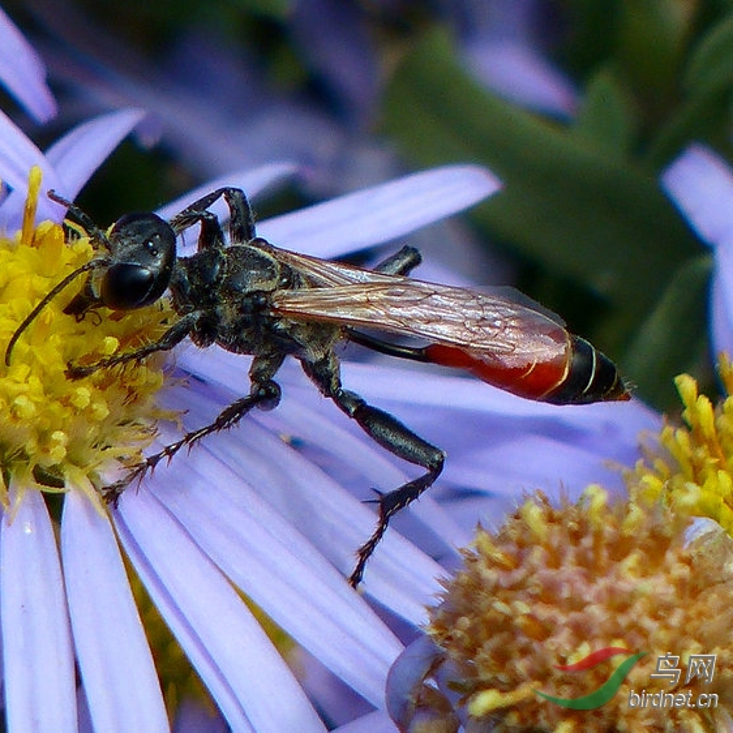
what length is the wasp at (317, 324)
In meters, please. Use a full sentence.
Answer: The estimate for the length of the wasp at (317, 324) is 0.020 m.
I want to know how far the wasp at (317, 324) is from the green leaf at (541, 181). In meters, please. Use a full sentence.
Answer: The wasp at (317, 324) and the green leaf at (541, 181) are 0.018 m apart.
